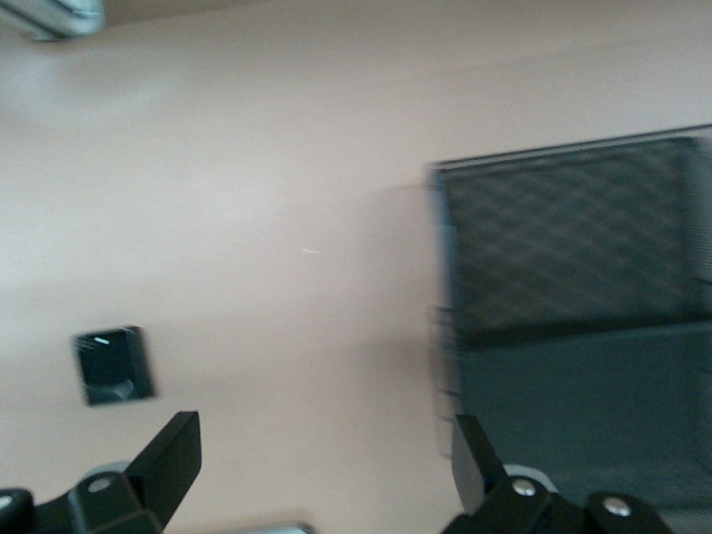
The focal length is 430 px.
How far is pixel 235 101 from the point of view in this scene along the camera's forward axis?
0.441 meters

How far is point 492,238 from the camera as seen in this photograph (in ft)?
1.387

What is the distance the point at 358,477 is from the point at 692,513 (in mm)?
313

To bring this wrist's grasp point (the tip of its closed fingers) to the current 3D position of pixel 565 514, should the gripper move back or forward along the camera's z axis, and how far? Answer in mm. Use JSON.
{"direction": "back", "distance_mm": 62}

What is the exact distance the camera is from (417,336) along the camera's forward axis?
0.442m

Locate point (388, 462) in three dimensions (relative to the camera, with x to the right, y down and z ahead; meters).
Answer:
(0.032, 0.207, 0.459)

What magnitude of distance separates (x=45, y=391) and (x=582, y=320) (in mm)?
595

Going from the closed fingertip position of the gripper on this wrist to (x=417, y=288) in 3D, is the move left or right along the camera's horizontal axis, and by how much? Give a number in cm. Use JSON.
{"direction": "right", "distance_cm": 7.1}

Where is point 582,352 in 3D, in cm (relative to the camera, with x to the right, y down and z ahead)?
(22.1, 8.2, 42.2)

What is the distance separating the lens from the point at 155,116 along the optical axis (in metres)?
0.450

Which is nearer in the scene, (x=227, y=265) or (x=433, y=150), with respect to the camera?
(x=433, y=150)

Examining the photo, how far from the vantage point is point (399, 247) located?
0.436 metres

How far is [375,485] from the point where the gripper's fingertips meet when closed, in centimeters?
34.8

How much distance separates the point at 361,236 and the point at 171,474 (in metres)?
0.331

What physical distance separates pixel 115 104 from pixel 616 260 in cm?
53.8

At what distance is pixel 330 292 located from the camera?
1.470ft

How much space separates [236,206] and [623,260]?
390 mm

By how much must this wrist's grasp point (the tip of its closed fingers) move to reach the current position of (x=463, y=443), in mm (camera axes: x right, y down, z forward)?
(43, -6, -32)

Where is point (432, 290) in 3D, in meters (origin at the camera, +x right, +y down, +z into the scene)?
(0.074, 0.022, 0.437)

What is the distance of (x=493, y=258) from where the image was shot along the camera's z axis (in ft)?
1.393

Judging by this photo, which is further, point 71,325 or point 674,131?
point 71,325

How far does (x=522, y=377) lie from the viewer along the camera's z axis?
42.9cm

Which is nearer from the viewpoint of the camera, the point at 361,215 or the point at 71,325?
the point at 361,215

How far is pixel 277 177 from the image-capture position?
44.3 centimetres

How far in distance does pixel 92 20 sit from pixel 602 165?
0.531 m
